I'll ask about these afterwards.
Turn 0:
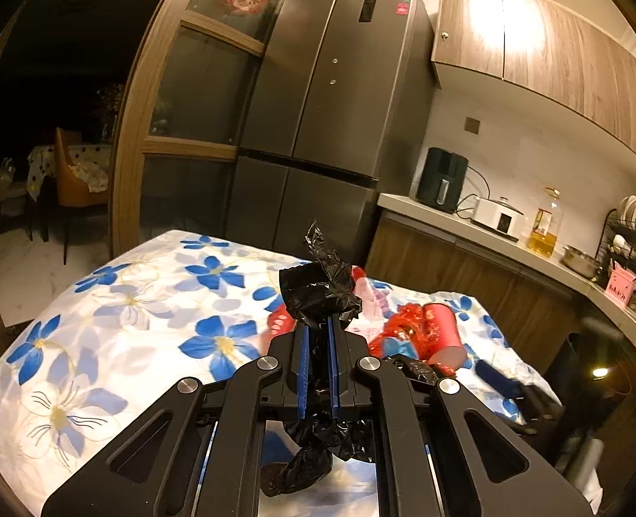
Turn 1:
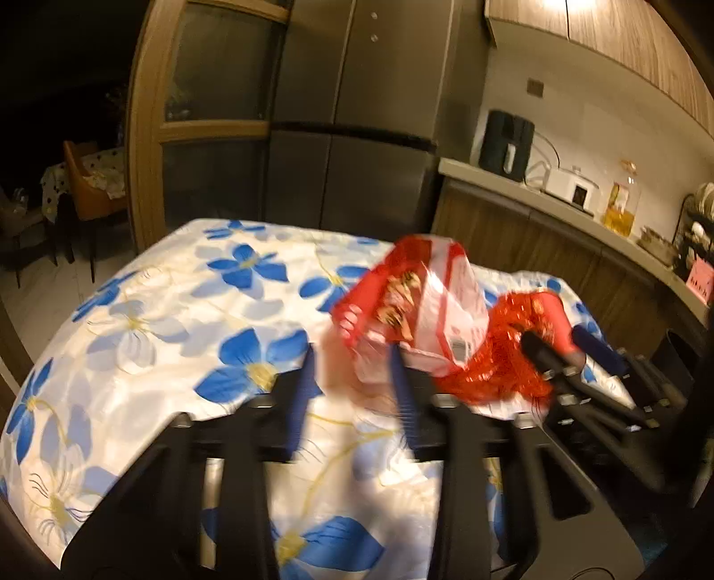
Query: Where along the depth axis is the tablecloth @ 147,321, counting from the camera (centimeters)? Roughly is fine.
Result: 19
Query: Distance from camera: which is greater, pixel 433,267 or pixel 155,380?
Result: pixel 433,267
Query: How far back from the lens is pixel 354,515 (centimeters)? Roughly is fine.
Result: 10
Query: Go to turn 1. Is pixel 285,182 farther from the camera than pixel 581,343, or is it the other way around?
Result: pixel 285,182
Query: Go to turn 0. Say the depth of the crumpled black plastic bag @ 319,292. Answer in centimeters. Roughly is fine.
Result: 12
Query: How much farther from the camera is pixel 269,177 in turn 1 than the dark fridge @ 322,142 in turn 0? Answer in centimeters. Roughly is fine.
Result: 19
